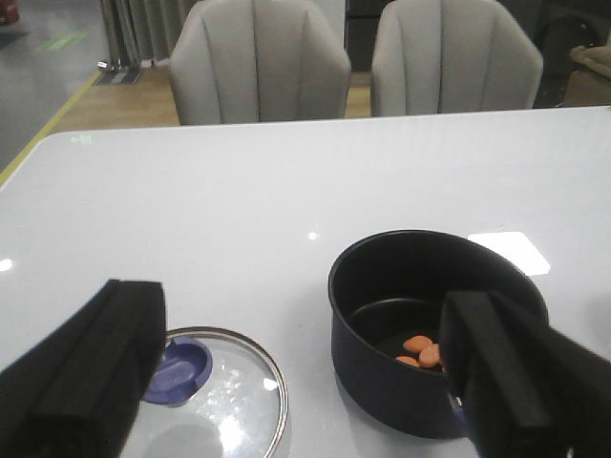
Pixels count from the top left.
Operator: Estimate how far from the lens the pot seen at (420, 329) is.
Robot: About 45.2cm.
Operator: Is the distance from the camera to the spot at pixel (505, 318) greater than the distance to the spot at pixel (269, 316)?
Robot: No.
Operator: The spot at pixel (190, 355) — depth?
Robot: About 36.7cm.
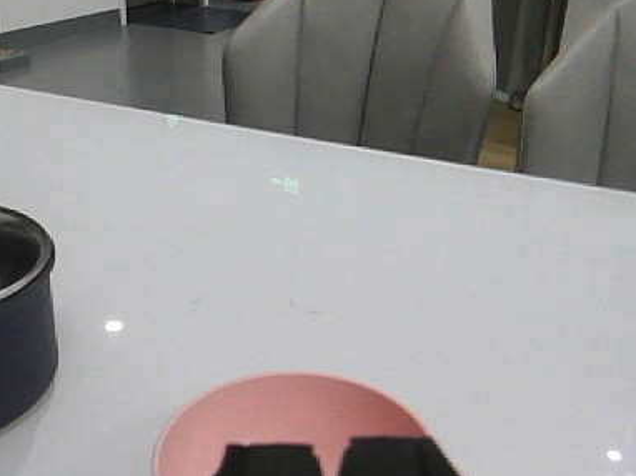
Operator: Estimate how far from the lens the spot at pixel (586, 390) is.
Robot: About 54.0cm.
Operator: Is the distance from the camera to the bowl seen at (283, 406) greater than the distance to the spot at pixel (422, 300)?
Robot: No.
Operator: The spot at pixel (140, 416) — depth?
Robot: About 49.3cm.
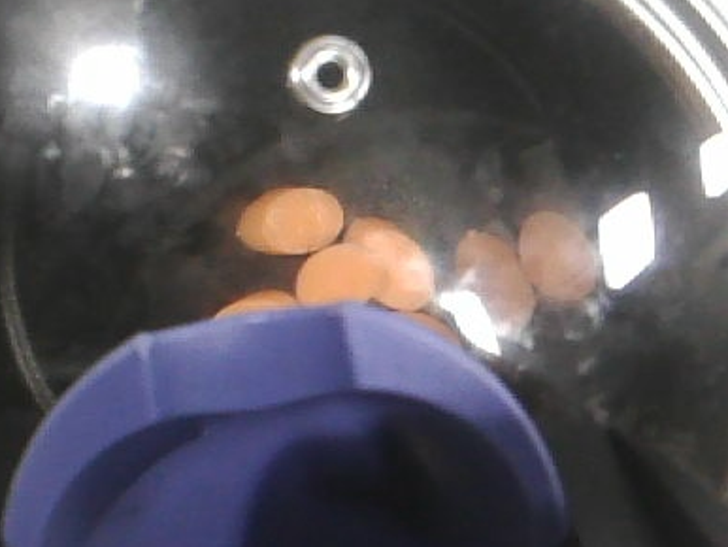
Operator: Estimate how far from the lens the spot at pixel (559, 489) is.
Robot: About 9.1cm.
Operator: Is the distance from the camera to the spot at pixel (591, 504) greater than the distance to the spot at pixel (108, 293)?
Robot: No.
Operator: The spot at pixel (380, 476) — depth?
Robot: About 9.3cm.
